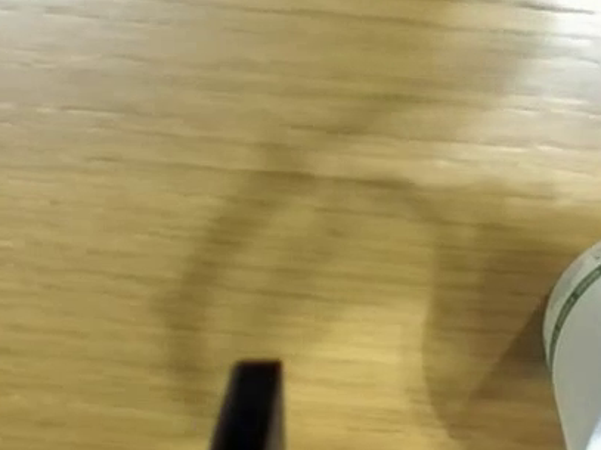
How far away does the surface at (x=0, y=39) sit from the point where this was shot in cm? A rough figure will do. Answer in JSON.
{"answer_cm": 30}
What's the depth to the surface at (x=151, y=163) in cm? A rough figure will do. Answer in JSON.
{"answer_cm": 31}
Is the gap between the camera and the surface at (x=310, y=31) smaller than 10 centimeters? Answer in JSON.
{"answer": false}
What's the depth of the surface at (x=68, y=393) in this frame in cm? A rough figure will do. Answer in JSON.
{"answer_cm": 33}
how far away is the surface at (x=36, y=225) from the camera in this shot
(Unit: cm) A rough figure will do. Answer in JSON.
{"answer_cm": 32}
